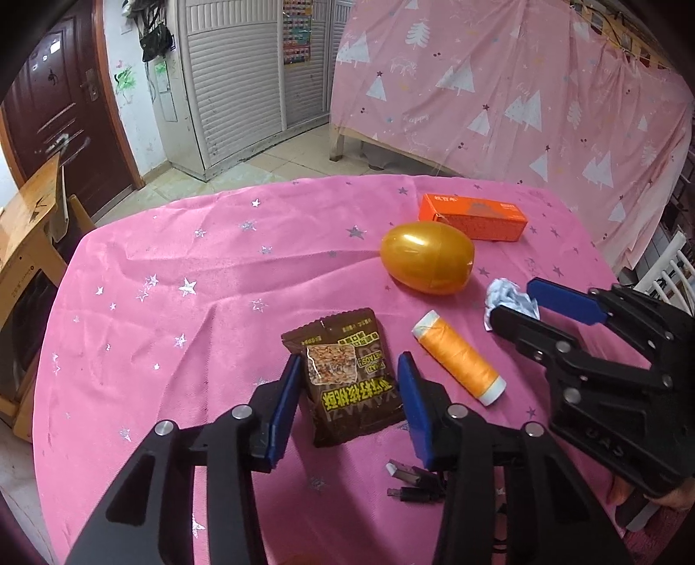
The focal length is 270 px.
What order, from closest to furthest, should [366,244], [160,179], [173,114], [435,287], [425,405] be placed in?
[425,405] → [435,287] → [366,244] → [173,114] → [160,179]

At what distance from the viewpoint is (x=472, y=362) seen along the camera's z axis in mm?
119

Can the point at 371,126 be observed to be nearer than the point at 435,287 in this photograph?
No

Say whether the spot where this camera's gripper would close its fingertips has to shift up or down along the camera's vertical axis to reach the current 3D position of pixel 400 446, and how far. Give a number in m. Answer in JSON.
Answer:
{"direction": "down", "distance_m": 0.034}

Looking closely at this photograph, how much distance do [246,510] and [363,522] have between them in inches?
2.95

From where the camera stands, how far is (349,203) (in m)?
0.199

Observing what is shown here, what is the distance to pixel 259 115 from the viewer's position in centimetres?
148.4

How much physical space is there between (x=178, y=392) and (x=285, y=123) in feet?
7.123

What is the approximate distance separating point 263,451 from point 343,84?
170.5 centimetres

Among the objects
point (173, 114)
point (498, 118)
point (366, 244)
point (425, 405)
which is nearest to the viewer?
point (425, 405)

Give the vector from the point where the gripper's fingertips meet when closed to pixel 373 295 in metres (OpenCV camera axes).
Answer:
(0.014, -0.035, 0.023)

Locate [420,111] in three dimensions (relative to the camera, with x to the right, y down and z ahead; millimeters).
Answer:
(377, -975, 1129)

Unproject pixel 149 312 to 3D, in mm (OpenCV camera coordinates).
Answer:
(-127, 10, 135)

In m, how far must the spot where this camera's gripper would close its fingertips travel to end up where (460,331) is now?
0.068

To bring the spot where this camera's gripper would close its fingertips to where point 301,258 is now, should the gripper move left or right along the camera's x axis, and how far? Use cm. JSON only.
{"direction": "left", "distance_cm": 3.0}

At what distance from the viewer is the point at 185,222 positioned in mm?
179

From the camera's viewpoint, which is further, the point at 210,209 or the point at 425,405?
the point at 210,209

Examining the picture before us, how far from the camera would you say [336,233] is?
17.9 cm

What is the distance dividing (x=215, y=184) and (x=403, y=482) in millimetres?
1802

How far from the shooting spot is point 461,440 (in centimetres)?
6.3

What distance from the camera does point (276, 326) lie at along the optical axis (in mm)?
138

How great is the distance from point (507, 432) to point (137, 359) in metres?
0.183

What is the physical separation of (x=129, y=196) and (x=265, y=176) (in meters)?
1.153

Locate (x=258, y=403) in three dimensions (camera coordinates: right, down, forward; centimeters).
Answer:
(-3.2, 3.8, 8.6)

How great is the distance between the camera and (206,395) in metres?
0.113

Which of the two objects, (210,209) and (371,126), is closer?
(210,209)

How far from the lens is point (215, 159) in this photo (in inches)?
55.77
